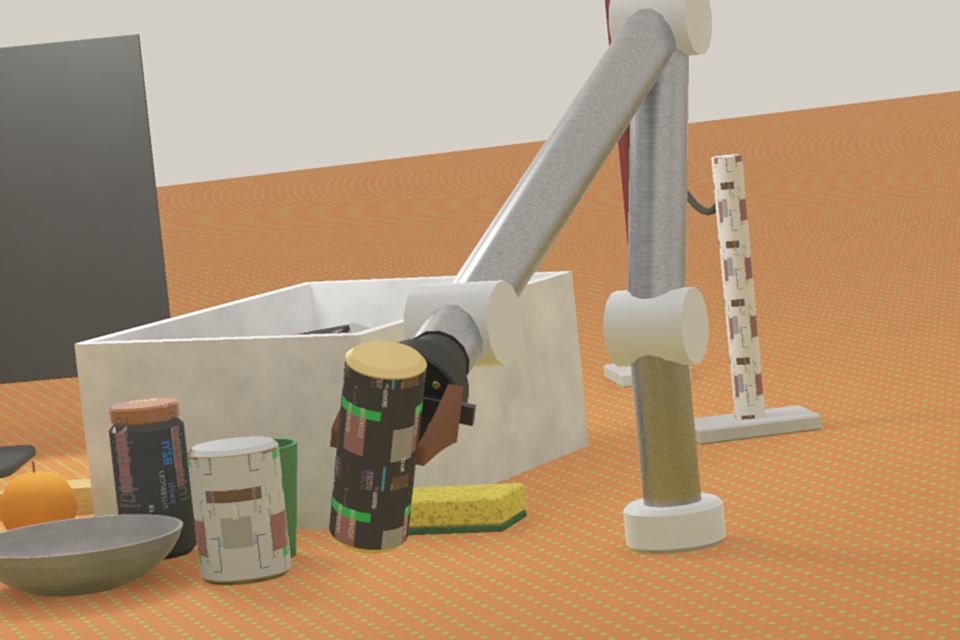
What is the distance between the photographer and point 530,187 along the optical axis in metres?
2.499

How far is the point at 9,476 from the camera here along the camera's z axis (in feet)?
11.214

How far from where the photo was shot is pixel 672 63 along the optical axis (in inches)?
105.65

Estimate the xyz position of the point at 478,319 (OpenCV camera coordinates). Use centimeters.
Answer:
(-0.1, 0.0, 237.2)

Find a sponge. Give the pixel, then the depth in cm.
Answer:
(466, 508), 283.3 cm

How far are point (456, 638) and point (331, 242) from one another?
131.35 inches

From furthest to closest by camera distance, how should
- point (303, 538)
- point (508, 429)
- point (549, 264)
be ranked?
point (549, 264) → point (508, 429) → point (303, 538)

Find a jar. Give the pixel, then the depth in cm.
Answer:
(153,464), 283.9 cm

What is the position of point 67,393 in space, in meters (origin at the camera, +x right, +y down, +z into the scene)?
(-0.496, 0.088, 4.041)

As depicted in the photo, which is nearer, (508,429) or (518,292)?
(518,292)

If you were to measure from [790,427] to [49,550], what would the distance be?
0.755m

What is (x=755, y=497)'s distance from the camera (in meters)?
2.871

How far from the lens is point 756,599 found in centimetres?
245.1

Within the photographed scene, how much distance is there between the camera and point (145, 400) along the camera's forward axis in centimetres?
288.3

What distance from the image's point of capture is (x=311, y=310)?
3357mm

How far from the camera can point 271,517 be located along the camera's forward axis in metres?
2.709

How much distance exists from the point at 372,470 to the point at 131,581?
0.609 metres

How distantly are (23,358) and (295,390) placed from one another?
0.633 meters

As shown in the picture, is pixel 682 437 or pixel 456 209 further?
pixel 456 209
